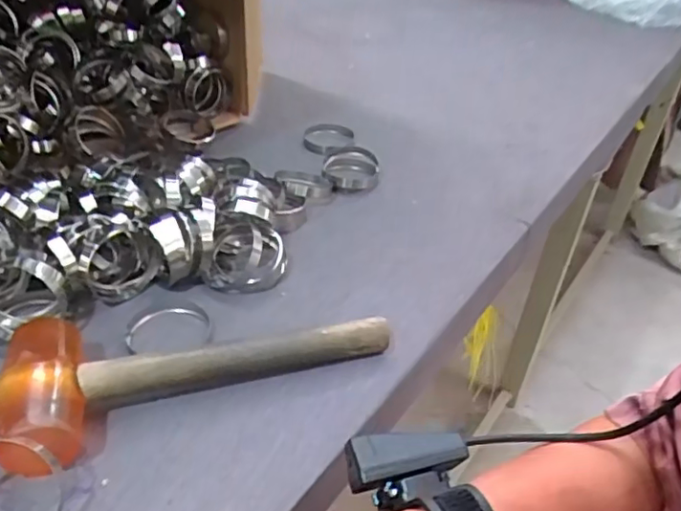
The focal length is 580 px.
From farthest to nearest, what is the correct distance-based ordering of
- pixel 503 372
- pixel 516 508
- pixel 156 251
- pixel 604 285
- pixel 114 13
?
pixel 604 285
pixel 503 372
pixel 114 13
pixel 156 251
pixel 516 508

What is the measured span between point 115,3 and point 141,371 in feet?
1.78

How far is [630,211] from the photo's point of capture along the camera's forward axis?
1.96m

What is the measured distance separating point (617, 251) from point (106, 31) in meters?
1.66

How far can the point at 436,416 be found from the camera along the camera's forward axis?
1.32 metres

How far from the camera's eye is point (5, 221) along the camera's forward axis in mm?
549

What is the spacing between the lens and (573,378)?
140.5 cm

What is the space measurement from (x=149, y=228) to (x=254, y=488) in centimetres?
24.6

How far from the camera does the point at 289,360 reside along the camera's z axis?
0.47 metres

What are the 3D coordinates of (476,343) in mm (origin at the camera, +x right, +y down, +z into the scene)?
(176, 113, 754)

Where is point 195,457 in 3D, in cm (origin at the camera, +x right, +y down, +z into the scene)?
(-10.5, 14.7, 42.4)

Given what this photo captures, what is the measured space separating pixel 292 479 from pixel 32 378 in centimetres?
19.4

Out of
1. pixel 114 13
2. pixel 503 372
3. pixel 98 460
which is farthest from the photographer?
pixel 503 372

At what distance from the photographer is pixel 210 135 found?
2.520 feet

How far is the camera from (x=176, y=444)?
0.43m

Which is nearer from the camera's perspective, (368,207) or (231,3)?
(368,207)

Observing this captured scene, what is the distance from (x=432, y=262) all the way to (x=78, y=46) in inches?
21.58

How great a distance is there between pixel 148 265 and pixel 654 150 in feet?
6.08

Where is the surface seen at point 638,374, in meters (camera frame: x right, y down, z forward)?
(0.733, 0.293, 1.441)

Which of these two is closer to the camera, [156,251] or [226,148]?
[156,251]

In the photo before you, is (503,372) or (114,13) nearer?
(114,13)

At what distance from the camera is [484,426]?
53.16 inches

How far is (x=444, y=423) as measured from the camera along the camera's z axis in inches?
52.04
